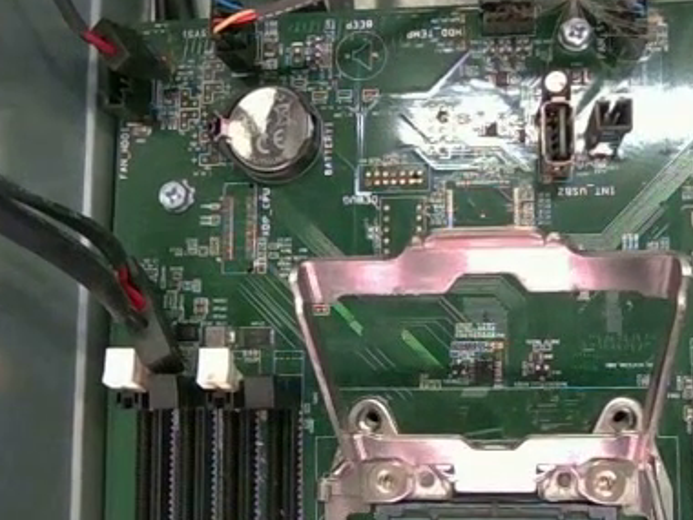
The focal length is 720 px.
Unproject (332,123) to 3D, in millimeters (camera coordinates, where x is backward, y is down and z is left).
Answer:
(-173, -32, 3)

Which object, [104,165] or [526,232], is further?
[104,165]

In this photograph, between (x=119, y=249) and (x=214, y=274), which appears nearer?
(x=119, y=249)

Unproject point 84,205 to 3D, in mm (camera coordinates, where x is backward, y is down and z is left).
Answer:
(-175, -12, 60)

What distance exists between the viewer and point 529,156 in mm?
162

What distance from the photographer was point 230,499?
0.163 meters

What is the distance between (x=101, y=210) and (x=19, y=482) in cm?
6.3

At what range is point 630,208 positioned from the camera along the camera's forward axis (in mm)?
156

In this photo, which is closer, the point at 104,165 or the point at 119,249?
the point at 119,249

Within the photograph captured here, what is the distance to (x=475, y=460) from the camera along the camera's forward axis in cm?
15.0

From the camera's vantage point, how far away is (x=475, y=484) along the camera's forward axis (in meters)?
0.149

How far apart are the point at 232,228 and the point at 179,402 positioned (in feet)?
0.141

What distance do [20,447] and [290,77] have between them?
99 mm

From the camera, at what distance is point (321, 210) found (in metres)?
0.171

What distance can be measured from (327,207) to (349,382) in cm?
4.1

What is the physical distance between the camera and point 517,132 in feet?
0.535

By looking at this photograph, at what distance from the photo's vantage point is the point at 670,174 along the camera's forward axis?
0.507ft

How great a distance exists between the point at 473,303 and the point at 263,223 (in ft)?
0.172

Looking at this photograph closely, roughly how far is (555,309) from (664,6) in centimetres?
7.5

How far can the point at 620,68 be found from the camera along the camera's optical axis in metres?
0.160

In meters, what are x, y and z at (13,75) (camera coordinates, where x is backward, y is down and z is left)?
(-0.153, -0.036, 0.065)
